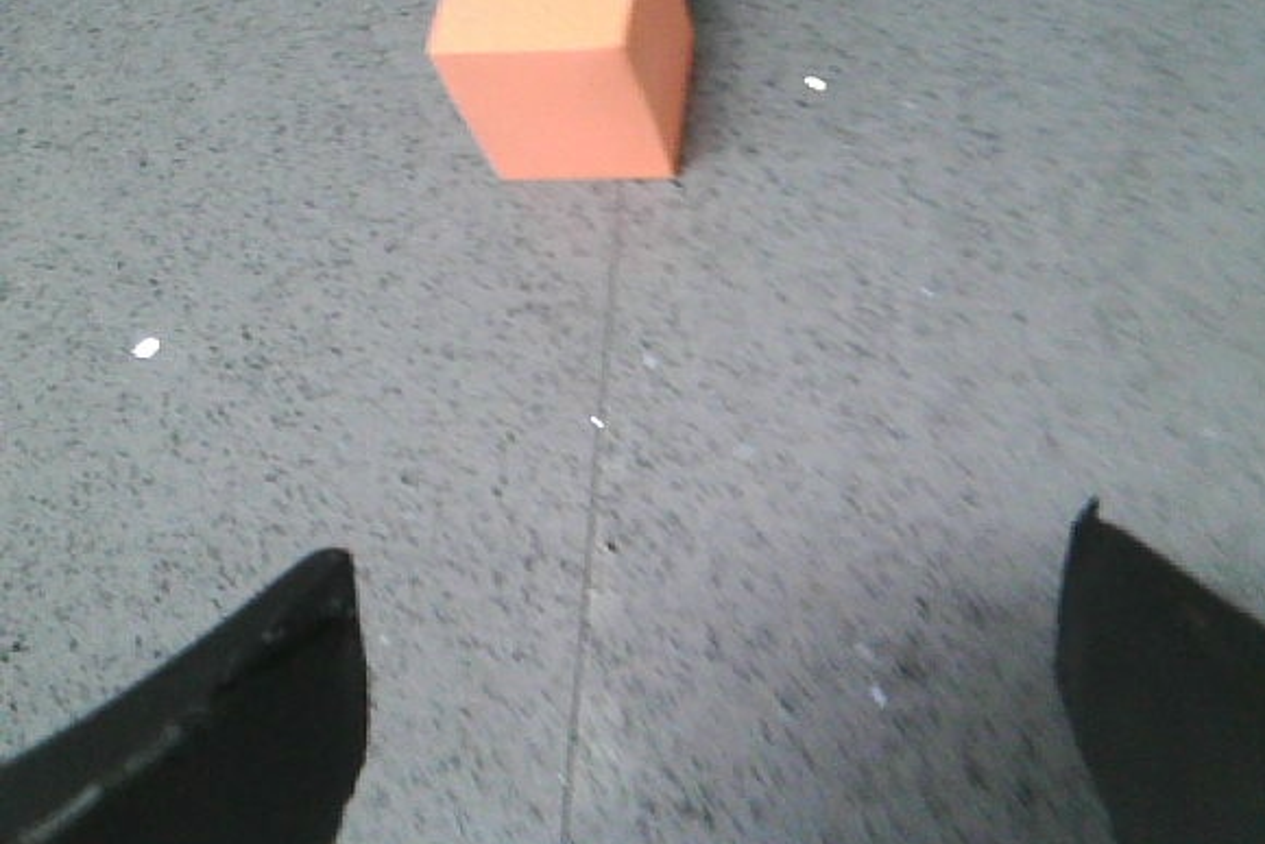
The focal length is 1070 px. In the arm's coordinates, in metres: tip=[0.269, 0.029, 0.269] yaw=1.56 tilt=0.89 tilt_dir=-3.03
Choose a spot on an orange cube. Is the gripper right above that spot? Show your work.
Orange cube: pixel (559, 49)
Going straight down, the gripper lands at: (823, 790)
Error right in the picture ~ -0.055 m
Error up in the picture ~ 0.183 m
Picture right, in the arm's axes = (cos(yaw), sin(yaw)) = (cos(1.56), sin(1.56)) = (0.011, 1.000)
Picture up, in the arm's axes = (-sin(yaw), cos(yaw)) = (-1.000, 0.011)
Move = error right * picture right + error up * picture up = -0.055 * (0.011, 1.000) + 0.183 * (-1.000, 0.011) = (-0.184, -0.053) m
Goal = tip + move = (0.269, 0.029) + (-0.184, -0.053) = (0.085, -0.024) m
Length of the move = sqrt((-0.184)**2 + (-0.053)**2) = 0.191 m
Lined up (within 0.02 m)? 0.191 >= 0.02, so no
